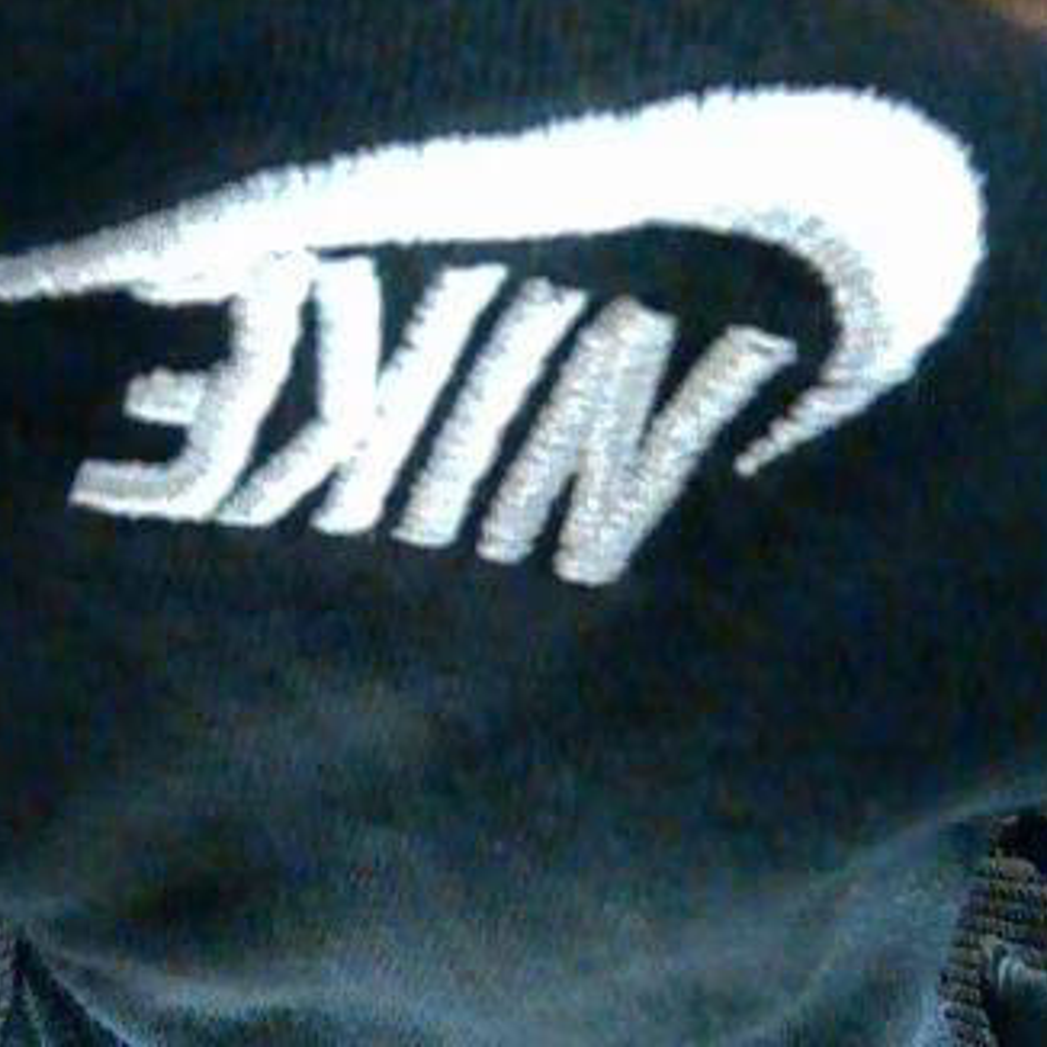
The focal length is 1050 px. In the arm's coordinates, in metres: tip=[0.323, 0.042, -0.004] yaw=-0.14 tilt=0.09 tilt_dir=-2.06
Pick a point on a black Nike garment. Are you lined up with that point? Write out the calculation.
Black Nike garment: at (409, 692)
Where the gripper would land: (469, 840)
Gap right in the image ≈ -0.004 m
Gap up in the image ≈ 0.026 m
Image right, in the arm's axes = (cos(yaw), sin(yaw)) = (cos(-0.14), sin(-0.14)) = (0.990, -0.140)
Image up, in the arm's axes = (-sin(yaw), cos(yaw)) = (0.140, 0.990)
Move = gap right × image right + gap up × image up = -0.004 × (0.990, -0.140) + 0.026 × (0.140, 0.990) = (0.000, 0.026) m
New position = tip + move = (0.323, 0.042) + (0.000, 0.026) = (0.323, 0.068) m
Distance to move = √(0.000² + 0.026²) = 0.026 m
Lined up (within 0.02 m)? 0.026 ≥ 0.02, so no
